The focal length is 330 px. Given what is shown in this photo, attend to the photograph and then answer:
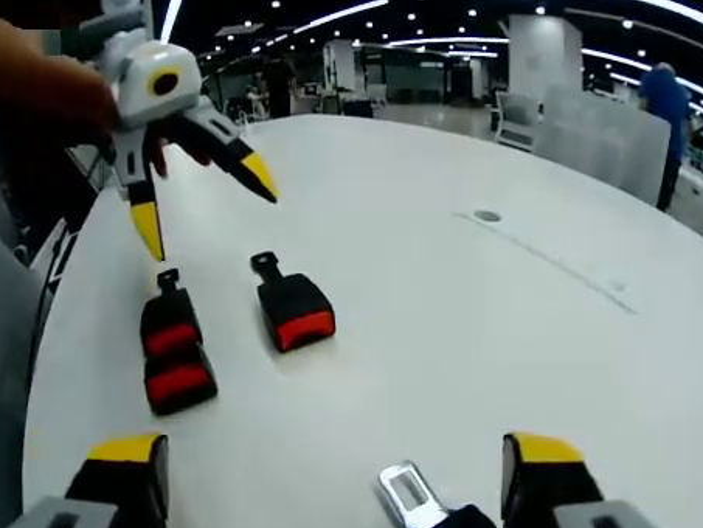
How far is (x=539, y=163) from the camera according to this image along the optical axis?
772 mm

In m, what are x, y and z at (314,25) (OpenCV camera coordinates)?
(-0.573, -4.602, 5.030)

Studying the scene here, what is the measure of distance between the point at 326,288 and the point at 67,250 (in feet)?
2.702

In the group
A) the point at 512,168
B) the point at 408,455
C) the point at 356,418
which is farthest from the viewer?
the point at 512,168

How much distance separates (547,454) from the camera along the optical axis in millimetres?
80

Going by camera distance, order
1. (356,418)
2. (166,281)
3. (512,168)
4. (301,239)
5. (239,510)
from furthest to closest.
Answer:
(512,168) → (301,239) → (166,281) → (356,418) → (239,510)

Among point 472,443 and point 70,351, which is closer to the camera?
point 472,443

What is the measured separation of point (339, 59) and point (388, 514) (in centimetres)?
628.7

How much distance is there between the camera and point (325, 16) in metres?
4.810

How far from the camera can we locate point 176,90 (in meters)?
0.215

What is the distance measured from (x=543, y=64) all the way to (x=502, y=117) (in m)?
2.343

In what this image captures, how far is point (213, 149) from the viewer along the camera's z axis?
0.846 feet

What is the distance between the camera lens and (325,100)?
502.0cm

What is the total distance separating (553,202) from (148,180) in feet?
2.017

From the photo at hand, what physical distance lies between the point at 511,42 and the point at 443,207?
5.311 meters

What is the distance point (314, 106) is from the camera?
16.989ft

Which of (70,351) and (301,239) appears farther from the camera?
(301,239)

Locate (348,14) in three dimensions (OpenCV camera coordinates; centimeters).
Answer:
(8.0, -474.3, 487.8)

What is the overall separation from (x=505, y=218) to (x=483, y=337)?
0.266 meters

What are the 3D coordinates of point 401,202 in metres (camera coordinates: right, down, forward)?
(0.076, -0.094, 0.491)

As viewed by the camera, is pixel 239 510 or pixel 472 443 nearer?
pixel 239 510

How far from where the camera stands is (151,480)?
66mm

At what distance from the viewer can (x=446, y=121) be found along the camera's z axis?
186.54 inches
